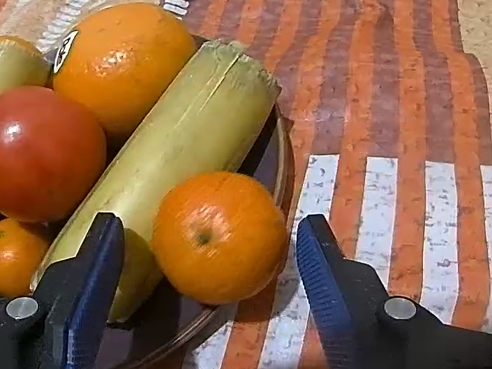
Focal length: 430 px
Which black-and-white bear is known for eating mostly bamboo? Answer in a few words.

The giant panda

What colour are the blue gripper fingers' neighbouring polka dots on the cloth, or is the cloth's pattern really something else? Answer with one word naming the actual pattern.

Stripes

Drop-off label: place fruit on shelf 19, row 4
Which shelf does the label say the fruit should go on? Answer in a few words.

Shelf 19

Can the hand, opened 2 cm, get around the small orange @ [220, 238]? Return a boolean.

False

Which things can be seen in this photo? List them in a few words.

Orange fruits, red fruit, green stalk, plate, cloth, gripper

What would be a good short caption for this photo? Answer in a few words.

Gripper reaching for an orange fruit

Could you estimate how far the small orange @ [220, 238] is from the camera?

10.6 cm

